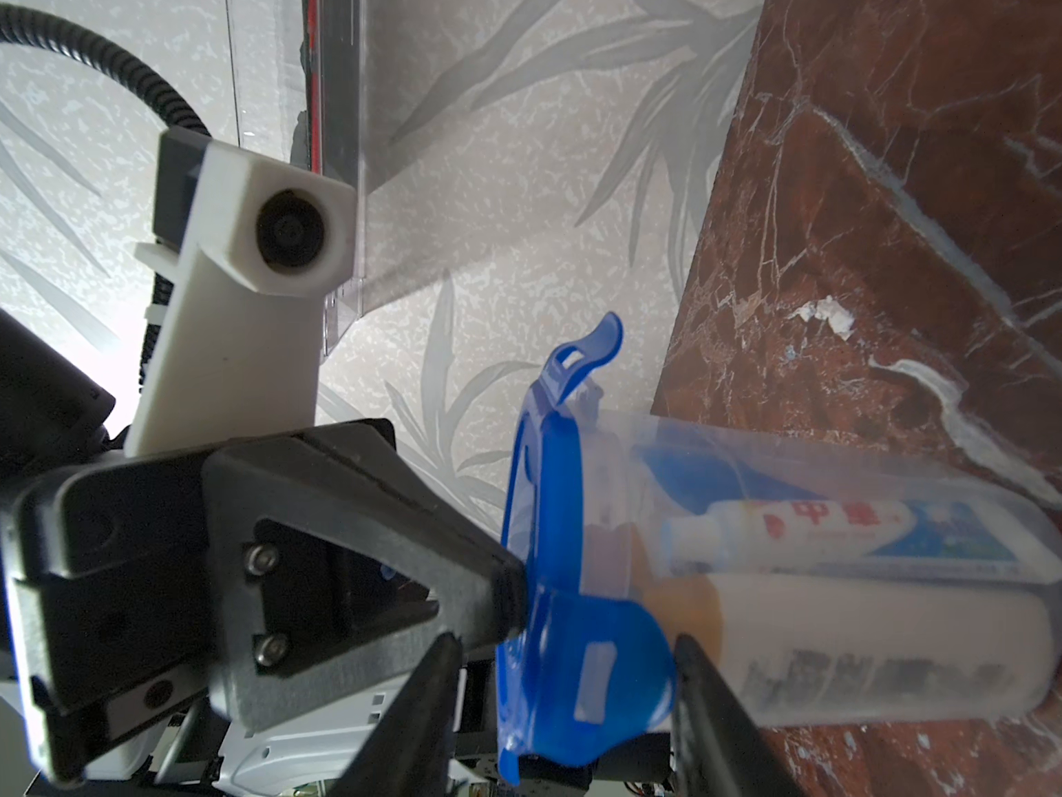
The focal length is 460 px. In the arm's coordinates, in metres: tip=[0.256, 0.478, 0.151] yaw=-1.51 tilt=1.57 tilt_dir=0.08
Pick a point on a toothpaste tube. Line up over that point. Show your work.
Toothpaste tube: pixel (843, 536)
Spot straight below the gripper: (562, 651)
Error right in the picture ≈ 0.018 m
Error up in the picture ≈ 0.026 m
Picture right, in the arm's axes = (cos(yaw), sin(yaw)) = (cos(-1.51), sin(-1.51)) = (0.061, -0.998)
Picture up, in the arm's axes = (-sin(yaw), cos(yaw)) = (0.998, 0.061)
Move = error right × picture right + error up × picture up = 0.018 × (0.061, -0.998) + 0.026 × (0.998, 0.061) = (0.027, -0.016) m
Goal = tip + move = (0.256, 0.478) + (0.027, -0.016) = (0.283, 0.462) m
Length of the move = √(0.027² + (-0.016)²) = 0.031 m
Lined up before moving (within 0.02 m)? 0.031 ≥ 0.02, so no
